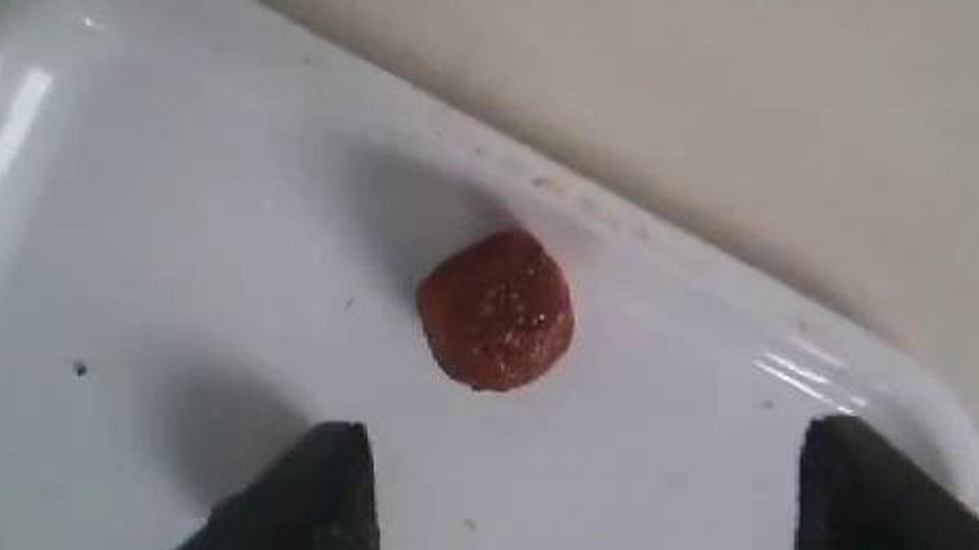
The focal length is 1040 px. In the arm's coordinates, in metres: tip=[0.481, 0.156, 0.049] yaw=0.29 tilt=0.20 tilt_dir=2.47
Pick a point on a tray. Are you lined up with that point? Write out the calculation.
Tray: pixel (179, 213)
Where the gripper would land: (623, 326)
Gap right in the picture ≈ -0.081 m
Gap up in the picture ≈ 0.016 m
Picture right, in the arm's axes = (cos(yaw), sin(yaw)) = (cos(0.29), sin(0.29)) = (0.958, 0.286)
Picture up, in the arm's axes = (-sin(yaw), cos(yaw)) = (-0.286, 0.958)
Move = gap right × picture right + gap up × picture up = -0.081 × (0.958, 0.286) + 0.016 × (-0.286, 0.958) = (-0.082, -0.008) m
New position = tip + move = (0.481, 0.156) + (-0.082, -0.008) = (0.399, 0.148) m
Distance to move = √((-0.082)² + (-0.008)²) = 0.082 m
Lined up (within 0.02 m)? 0.082 ≥ 0.02, so no
